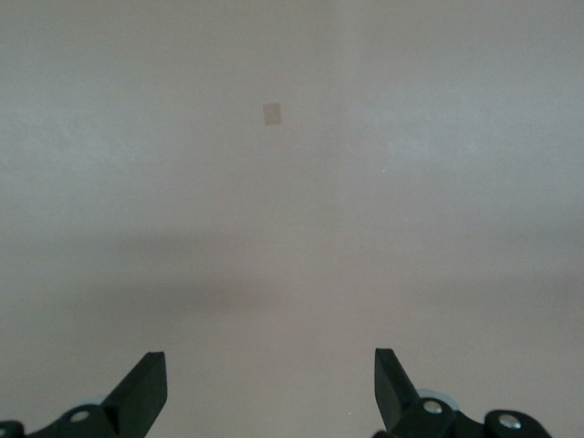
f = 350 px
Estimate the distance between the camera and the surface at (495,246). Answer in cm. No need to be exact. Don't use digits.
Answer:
fifty-two centimetres
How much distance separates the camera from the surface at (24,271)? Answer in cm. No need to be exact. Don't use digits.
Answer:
fifty-three centimetres
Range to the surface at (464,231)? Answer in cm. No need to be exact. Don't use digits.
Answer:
fifty-two centimetres
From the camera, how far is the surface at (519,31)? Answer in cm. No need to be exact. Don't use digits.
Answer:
forty-eight centimetres
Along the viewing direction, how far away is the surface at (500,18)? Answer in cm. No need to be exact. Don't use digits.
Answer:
forty-eight centimetres
